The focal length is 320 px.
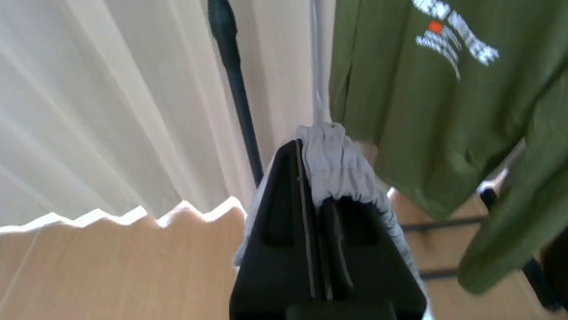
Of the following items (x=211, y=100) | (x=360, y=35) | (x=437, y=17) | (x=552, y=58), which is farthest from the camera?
(x=211, y=100)

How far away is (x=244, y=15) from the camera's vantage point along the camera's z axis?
0.63 m

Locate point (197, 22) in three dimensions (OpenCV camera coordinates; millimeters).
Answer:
(-172, -273, 629)

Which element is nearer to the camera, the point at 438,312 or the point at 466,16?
the point at 466,16

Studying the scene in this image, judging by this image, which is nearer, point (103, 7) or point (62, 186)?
point (103, 7)

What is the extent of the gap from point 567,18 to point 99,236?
1.32 metres

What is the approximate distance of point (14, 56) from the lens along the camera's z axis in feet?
2.11

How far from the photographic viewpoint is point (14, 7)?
0.57 metres

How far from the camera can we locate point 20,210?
1.09 m

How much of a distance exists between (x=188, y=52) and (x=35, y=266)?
3.207 feet

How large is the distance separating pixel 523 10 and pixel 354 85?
0.32 meters

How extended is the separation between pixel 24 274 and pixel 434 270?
1350 millimetres

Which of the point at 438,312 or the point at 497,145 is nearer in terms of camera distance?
the point at 497,145

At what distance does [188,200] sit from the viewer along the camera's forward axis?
1.13 meters

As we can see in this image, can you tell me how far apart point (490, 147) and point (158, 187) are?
3.060ft

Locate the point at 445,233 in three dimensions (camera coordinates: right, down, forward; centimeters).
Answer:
(52.0, 23.6, 101.5)

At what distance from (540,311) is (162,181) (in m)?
1.17

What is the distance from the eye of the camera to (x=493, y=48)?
38.8cm

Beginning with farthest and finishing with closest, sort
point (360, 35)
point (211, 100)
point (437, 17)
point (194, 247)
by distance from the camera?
point (194, 247)
point (211, 100)
point (360, 35)
point (437, 17)

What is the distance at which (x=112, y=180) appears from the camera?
99.6 centimetres

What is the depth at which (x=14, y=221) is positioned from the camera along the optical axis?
1.14 m

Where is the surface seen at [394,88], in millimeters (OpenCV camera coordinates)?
(190, -124, 547)

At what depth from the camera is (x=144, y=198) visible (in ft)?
3.43
